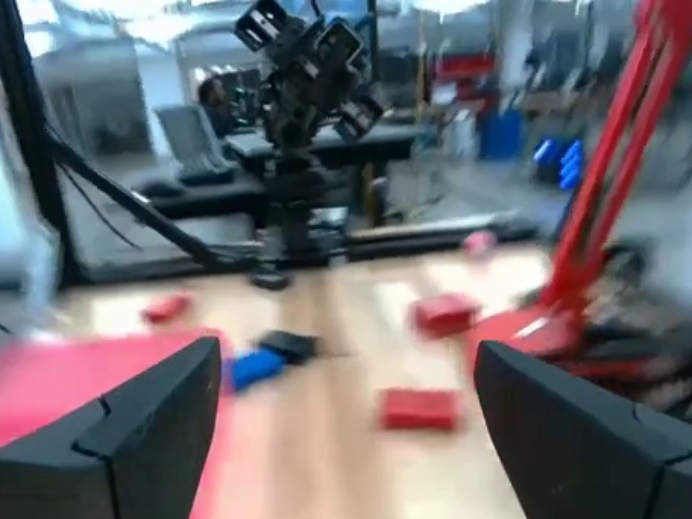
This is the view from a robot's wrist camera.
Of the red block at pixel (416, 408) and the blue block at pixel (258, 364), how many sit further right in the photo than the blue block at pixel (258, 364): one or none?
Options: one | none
one
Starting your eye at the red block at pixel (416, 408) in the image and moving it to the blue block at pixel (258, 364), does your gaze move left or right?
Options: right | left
left
